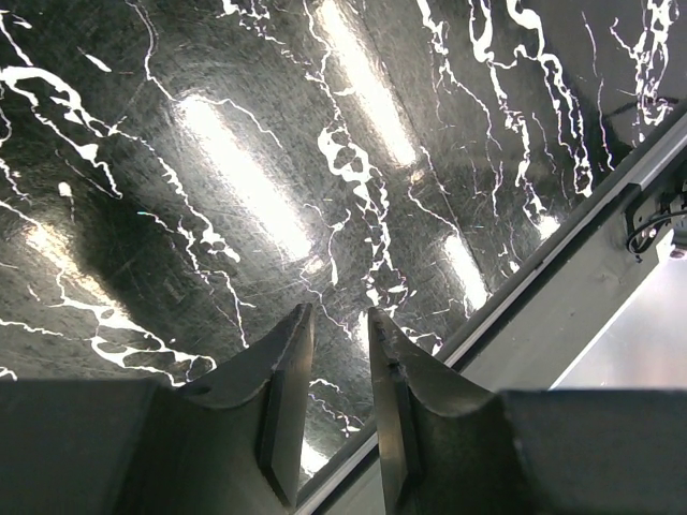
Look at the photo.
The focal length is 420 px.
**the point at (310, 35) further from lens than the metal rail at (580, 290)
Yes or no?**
No.

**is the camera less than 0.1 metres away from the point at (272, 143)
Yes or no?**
No.

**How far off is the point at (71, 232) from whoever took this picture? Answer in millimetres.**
199 millimetres.

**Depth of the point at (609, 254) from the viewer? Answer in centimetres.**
42.5 centimetres.

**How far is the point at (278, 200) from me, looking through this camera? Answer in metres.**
0.244 metres.

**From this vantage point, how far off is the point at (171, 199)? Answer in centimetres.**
21.6 centimetres.

